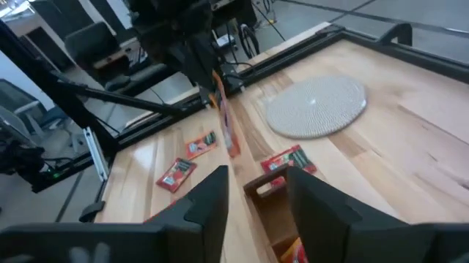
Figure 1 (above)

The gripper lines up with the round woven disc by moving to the right.
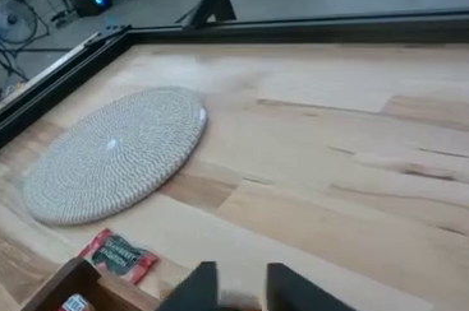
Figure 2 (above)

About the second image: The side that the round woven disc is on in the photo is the left.
